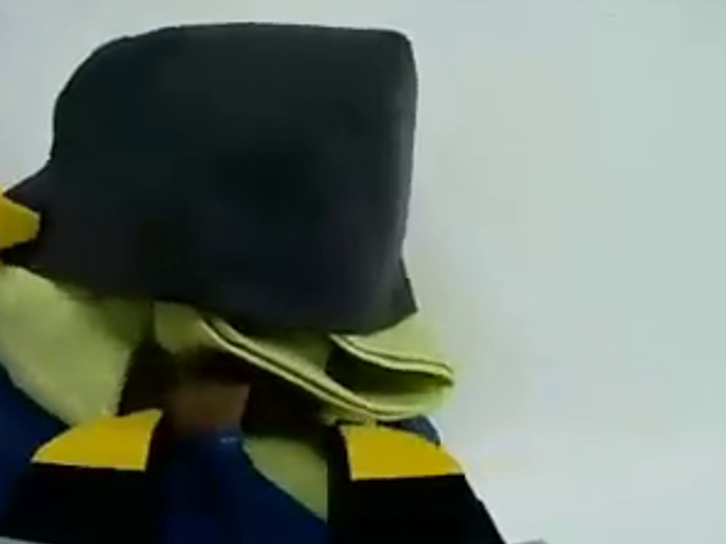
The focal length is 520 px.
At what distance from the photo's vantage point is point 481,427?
16.1 centimetres

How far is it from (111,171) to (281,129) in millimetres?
54

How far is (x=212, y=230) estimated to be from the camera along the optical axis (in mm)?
109

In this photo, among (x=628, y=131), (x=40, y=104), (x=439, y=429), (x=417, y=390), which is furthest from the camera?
(x=40, y=104)

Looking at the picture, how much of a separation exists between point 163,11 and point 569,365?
0.39 metres

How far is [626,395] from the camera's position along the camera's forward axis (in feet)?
0.53

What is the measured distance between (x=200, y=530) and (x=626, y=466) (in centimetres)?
13.3

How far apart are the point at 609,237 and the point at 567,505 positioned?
11.1 cm

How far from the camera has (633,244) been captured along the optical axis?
0.20m

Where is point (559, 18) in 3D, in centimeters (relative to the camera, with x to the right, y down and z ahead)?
(15.0, -16.9, 32.1)

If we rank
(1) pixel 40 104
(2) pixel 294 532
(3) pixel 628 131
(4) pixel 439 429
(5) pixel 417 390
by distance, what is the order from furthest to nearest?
(1) pixel 40 104 > (3) pixel 628 131 > (4) pixel 439 429 > (5) pixel 417 390 > (2) pixel 294 532

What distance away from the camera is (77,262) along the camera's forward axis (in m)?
0.13

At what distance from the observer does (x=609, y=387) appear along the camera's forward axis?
16.5 cm

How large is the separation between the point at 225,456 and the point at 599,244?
168mm

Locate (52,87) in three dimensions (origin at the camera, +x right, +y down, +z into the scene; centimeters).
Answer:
(-21.7, -12.8, 30.3)

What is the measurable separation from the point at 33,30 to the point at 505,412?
49.3cm

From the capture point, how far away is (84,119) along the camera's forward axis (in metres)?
0.14

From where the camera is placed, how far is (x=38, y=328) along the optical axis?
0.449 ft

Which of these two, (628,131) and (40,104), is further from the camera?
(40,104)

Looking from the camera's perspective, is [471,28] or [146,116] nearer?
[146,116]

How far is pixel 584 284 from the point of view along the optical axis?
191 mm

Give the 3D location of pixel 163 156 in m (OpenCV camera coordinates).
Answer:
(-0.048, -0.028, 0.116)

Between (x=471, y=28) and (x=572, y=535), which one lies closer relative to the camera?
(x=572, y=535)
